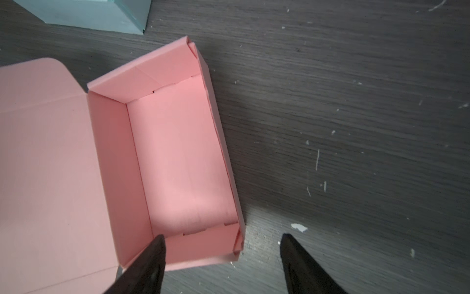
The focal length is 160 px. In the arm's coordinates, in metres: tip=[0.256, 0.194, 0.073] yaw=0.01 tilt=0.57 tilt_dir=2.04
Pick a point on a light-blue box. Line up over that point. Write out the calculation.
Light-blue box: pixel (116, 15)
Going straight down, the gripper lands at: (237, 214)
Offset right in the image ≈ -0.110 m
Offset up in the image ≈ 0.171 m
Image right, in the arm's axes = (cos(yaw), sin(yaw)) = (cos(0.01), sin(0.01)) = (1.000, 0.010)
Image up, in the arm's axes = (-sin(yaw), cos(yaw)) = (-0.010, 1.000)
Move = offset right × image right + offset up × image up = -0.110 × (1.000, 0.010) + 0.171 × (-0.010, 1.000) = (-0.112, 0.170) m
Target = tip + move = (0.256, 0.194) + (-0.112, 0.170) = (0.144, 0.364) m
Distance to move = √((-0.112)² + 0.170²) = 0.204 m
Lined up before moving (within 0.02 m)? 0.204 ≥ 0.02, so no
